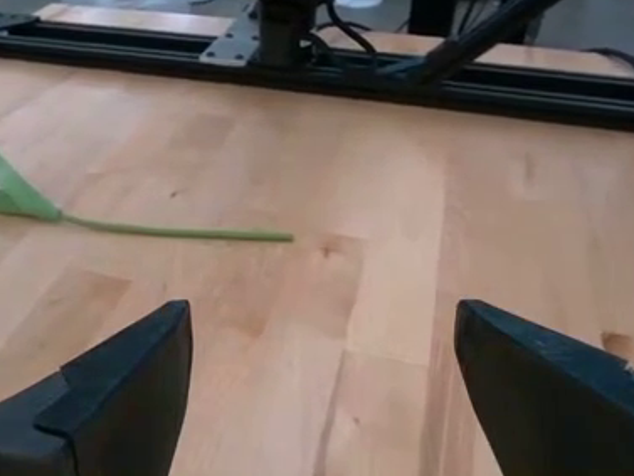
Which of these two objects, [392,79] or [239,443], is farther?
[392,79]

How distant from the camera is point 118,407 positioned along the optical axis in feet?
0.22

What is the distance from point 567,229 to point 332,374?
212 mm

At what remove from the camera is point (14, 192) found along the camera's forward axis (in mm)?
405

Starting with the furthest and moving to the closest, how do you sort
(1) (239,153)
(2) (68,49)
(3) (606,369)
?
1. (2) (68,49)
2. (1) (239,153)
3. (3) (606,369)

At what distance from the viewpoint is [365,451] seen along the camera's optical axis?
0.859 feet

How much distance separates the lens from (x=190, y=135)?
483 millimetres

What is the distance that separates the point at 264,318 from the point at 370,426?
0.09 metres

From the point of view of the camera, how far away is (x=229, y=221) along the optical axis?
0.39 meters

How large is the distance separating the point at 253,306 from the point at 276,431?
0.08 metres

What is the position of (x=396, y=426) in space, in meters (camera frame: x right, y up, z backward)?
(0.038, -0.093, -0.273)

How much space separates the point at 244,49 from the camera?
22.51 inches

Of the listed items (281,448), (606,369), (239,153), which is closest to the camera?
(606,369)

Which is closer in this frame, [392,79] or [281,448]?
[281,448]

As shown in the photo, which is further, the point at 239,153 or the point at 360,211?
the point at 239,153

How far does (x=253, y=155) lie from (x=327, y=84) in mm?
135

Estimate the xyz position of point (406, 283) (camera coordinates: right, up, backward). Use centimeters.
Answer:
(5.5, -2.9, -35.1)

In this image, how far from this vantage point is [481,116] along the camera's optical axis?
0.53 m

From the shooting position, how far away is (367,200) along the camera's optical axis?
1.368ft

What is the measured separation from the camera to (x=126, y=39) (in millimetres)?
621

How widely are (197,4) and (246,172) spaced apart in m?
2.01

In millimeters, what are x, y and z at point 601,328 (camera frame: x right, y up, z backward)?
(164, -53, -328)

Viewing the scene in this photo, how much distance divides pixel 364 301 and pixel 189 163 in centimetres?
20.3
